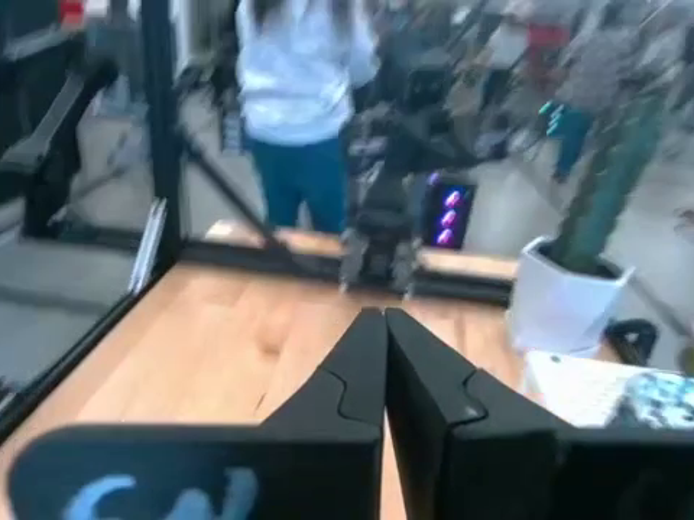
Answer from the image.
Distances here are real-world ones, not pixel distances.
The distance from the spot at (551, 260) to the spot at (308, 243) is 0.48 metres.
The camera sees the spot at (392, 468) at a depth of 0.51 metres.
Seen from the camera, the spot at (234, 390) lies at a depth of 0.59 metres.
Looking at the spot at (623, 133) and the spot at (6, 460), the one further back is the spot at (623, 133).
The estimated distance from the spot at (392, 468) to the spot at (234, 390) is 0.22 metres.
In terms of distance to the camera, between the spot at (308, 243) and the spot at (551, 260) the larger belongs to the spot at (308, 243).
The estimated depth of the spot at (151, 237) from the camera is 0.79 metres.
